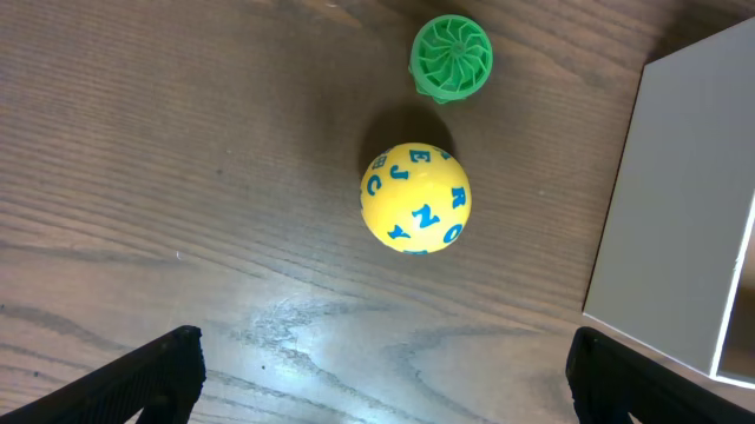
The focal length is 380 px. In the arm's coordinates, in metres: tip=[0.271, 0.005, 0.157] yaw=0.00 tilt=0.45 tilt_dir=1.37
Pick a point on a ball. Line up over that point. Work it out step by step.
Ball: pixel (415, 196)
Where the gripper would land: (356, 258)
Gap right in the picture ≈ 0.028 m
Gap up in the picture ≈ 0.041 m
Picture right, in the arm's axes = (cos(yaw), sin(yaw)) = (cos(0.00), sin(0.00)) = (1.000, 0.000)
Picture up, in the arm's axes = (-sin(yaw), cos(yaw)) = (0.000, 1.000)
Move = gap right * picture right + gap up * picture up = 0.028 * (1.000, 0.000) + 0.041 * (0.000, 1.000) = (0.028, 0.041) m
Goal = tip + move = (0.271, 0.005) + (0.028, 0.041) = (0.299, 0.046) m
Length of the move = sqrt(0.028^2 + 0.041^2) = 0.050 m
Lined up already (within 0.02 m)? 0.050 >= 0.02, so no
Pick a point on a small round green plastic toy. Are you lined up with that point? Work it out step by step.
Small round green plastic toy: pixel (452, 48)
Where the gripper would land: (356, 258)
Gap right in the picture ≈ 0.057 m
Gap up in the picture ≈ 0.134 m
Picture right, in the arm's axes = (cos(yaw), sin(yaw)) = (cos(0.00), sin(0.00)) = (1.000, 0.000)
Picture up, in the arm's axes = (-sin(yaw), cos(yaw)) = (0.000, 1.000)
Move = gap right * picture right + gap up * picture up = 0.057 * (1.000, 0.000) + 0.134 * (0.000, 1.000) = (0.057, 0.134) m
Goal = tip + move = (0.271, 0.005) + (0.057, 0.134) = (0.328, 0.139) m
Length of the move = sqrt(0.057^2 + 0.134^2) = 0.146 m
Lined up (within 0.02 m)? 0.146 >= 0.02, so no
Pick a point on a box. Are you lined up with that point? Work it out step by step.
Box: pixel (673, 284)
Where the gripper would land: (356, 258)
Gap right in the picture ≈ 0.167 m
Gap up in the picture ≈ -0.005 m
Picture right, in the arm's axes = (cos(yaw), sin(yaw)) = (cos(0.00), sin(0.00)) = (1.000, 0.000)
Picture up, in the arm's axes = (-sin(yaw), cos(yaw)) = (0.000, 1.000)
Move = gap right * picture right + gap up * picture up = 0.167 * (1.000, 0.000) + (-0.005) * (0.000, 1.000) = (0.167, -0.005) m
Goal = tip + move = (0.271, 0.005) + (0.167, -0.005) = (0.438, 0.000) m
Length of the move = sqrt(0.167^2 + (-0.005)^2) = 0.167 m
Lined up (within 0.02 m)? 0.167 >= 0.02, so no
